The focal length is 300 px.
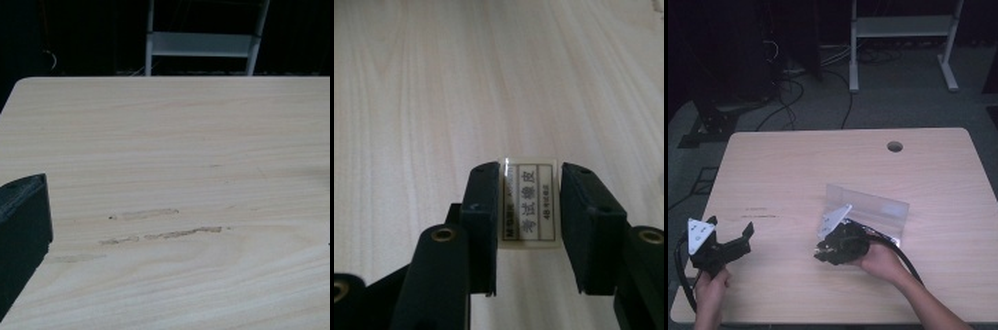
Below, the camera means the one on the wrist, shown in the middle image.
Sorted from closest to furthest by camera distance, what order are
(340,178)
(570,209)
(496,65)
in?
(570,209) < (340,178) < (496,65)

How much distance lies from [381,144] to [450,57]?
7.4cm

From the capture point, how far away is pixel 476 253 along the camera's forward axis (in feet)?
0.242

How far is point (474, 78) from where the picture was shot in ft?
0.618

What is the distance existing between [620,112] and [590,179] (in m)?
0.108

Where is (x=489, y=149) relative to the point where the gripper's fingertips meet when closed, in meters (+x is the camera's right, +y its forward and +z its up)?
(-0.014, 0.057, 0.015)

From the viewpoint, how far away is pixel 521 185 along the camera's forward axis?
9.8 centimetres

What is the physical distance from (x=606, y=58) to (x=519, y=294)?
15.4 centimetres

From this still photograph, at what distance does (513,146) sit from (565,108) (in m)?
0.041

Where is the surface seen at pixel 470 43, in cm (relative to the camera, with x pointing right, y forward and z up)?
(-1.9, 20.1, 8.2)

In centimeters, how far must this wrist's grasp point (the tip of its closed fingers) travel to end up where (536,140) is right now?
6.3

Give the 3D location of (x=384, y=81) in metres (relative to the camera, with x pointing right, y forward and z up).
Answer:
(-0.073, 0.189, 0.053)

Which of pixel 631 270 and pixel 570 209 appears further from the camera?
pixel 570 209

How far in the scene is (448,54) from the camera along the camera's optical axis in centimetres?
19.7

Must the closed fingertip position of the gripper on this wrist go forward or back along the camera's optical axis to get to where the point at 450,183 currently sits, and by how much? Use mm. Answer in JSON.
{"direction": "forward", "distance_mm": 49}

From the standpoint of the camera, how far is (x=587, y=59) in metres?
0.193

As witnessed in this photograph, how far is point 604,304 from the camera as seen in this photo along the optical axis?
0.136 meters

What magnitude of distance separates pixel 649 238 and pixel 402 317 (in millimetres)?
55

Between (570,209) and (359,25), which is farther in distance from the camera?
(359,25)

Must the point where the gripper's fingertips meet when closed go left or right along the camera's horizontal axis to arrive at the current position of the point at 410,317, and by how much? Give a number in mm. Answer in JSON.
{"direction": "left", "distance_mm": 23}

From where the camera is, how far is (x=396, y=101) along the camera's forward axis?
0.183 meters

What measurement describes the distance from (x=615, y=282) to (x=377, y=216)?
122 millimetres

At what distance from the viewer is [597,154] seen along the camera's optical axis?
166mm

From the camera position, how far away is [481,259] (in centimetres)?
7.4

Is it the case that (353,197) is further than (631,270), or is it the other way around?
(353,197)

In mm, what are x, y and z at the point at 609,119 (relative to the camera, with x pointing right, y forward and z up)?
(65, 175, 27)

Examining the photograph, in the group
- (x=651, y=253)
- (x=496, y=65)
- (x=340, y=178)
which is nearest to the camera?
(x=651, y=253)
